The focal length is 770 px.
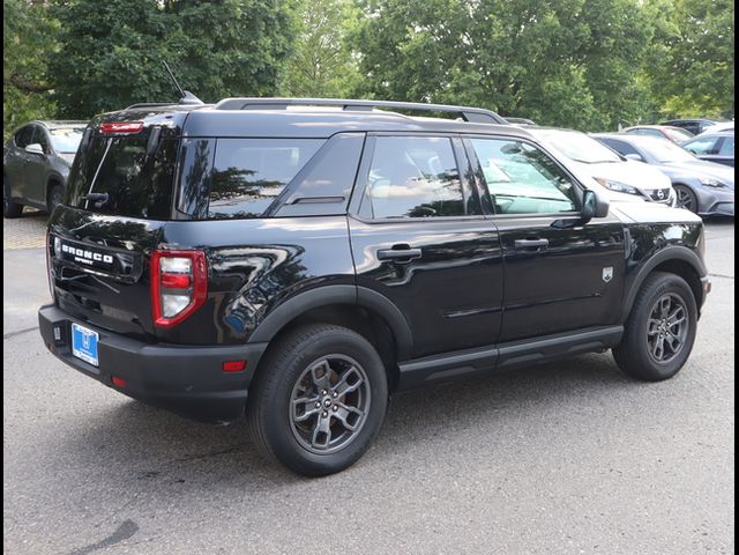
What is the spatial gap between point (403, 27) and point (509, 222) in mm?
19870

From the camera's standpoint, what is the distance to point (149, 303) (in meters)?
3.42

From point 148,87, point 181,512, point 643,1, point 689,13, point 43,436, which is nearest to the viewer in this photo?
point 181,512

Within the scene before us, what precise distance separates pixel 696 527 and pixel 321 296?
192 cm

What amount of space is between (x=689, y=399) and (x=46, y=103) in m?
19.9

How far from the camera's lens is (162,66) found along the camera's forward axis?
15.5 metres

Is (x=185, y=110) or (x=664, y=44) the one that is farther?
(x=664, y=44)

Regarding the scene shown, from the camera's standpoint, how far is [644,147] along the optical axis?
14516 millimetres

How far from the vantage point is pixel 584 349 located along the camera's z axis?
4.77 metres

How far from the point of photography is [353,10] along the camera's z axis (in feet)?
79.8

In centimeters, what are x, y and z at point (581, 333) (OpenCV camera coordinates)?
(130, 34, 474)

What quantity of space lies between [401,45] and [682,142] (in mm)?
8916

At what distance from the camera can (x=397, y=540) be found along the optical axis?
316cm

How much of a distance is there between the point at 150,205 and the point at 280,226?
60cm

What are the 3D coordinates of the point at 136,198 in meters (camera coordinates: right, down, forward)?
(-1.10, -0.37, 3.65)

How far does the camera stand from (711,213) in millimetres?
13719

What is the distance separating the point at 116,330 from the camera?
367 centimetres

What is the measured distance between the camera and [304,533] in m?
3.23

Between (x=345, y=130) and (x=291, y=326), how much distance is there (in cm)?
103

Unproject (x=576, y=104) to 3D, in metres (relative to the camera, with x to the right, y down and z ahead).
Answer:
(5.86, -4.88, 21.89)

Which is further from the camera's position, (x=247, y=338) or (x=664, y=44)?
(x=664, y=44)

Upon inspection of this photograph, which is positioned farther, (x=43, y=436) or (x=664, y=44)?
(x=664, y=44)

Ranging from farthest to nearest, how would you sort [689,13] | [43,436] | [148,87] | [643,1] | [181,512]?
[689,13]
[643,1]
[148,87]
[43,436]
[181,512]
